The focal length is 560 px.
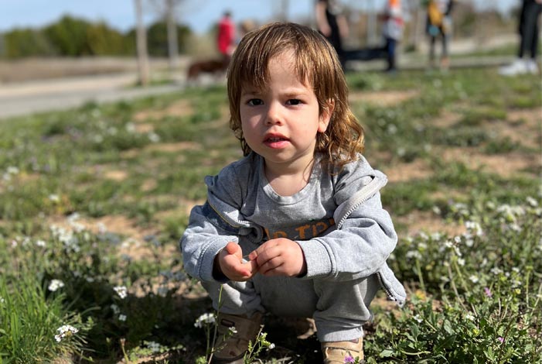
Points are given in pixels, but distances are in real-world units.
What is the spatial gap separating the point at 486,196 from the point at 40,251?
2.97 metres

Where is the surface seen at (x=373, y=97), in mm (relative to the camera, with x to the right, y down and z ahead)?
(1363, -1131, 7422)

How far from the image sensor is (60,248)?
285 cm

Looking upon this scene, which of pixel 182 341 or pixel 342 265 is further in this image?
pixel 182 341

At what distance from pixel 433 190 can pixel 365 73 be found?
19.1 ft

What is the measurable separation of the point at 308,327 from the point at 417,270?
611 millimetres

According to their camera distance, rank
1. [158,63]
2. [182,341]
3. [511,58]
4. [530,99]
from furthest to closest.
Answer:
[158,63] > [511,58] > [530,99] > [182,341]

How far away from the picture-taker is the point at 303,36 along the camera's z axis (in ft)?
6.44

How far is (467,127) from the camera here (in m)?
5.83

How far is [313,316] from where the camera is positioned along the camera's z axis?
2.17 meters

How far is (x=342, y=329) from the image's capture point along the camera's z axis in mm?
2053

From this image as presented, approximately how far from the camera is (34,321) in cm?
219

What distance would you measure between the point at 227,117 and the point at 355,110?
5.85 feet

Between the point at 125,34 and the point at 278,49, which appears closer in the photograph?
the point at 278,49

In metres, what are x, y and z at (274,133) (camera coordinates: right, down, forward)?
(0.01, -0.17, 1.90)

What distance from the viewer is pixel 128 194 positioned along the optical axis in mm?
4797

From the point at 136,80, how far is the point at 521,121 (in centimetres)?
1510

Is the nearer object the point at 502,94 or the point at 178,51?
the point at 502,94

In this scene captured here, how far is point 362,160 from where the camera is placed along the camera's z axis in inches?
82.5

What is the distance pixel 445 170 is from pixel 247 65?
3178 millimetres

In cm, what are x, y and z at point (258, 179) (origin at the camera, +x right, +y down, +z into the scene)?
(-5, -1, 213)

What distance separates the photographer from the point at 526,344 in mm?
1919

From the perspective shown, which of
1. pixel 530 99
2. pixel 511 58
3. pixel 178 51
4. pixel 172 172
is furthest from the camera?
pixel 178 51
